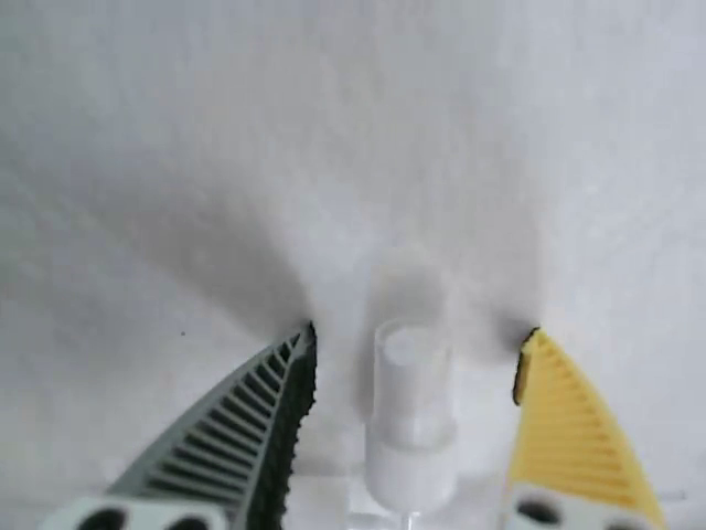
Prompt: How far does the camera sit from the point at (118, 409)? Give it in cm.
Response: Approximately 13.3 centimetres.

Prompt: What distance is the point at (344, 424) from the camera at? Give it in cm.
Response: Approximately 13.8 centimetres.

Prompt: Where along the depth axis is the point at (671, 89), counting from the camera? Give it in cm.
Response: Approximately 10.5 centimetres.

